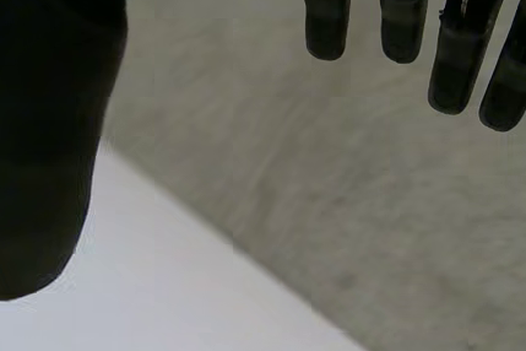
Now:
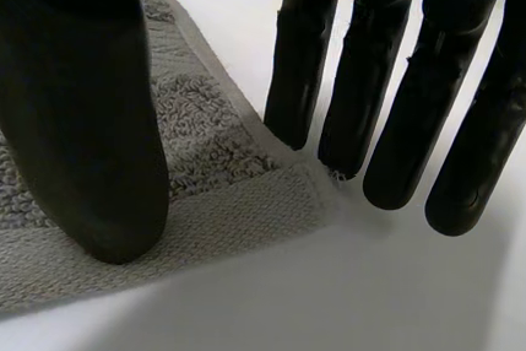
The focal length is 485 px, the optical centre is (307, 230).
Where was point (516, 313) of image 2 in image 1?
out of view
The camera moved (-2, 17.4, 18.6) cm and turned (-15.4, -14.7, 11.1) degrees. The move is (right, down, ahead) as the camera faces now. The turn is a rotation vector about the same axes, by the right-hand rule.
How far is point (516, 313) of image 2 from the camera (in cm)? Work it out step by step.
Same point in image 1: out of view, so can't triangulate
Estimated depth ≈ 12.2 cm
